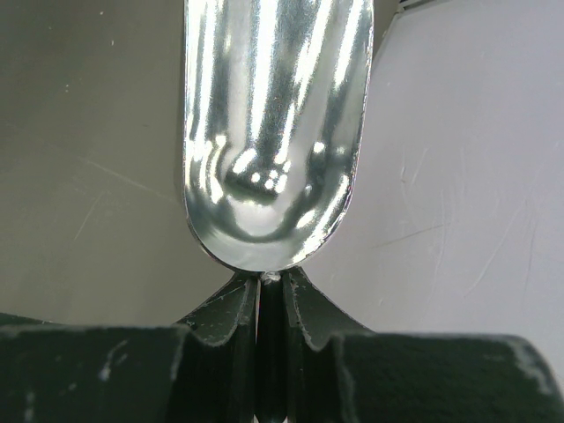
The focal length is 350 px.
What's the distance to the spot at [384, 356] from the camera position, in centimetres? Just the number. 3.2
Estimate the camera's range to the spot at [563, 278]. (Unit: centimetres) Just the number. 30.8
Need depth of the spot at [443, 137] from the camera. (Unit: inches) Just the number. 18.2
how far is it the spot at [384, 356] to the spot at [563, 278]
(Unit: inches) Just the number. 14.6
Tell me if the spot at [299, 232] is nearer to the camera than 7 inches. yes
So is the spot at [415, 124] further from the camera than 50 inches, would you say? no
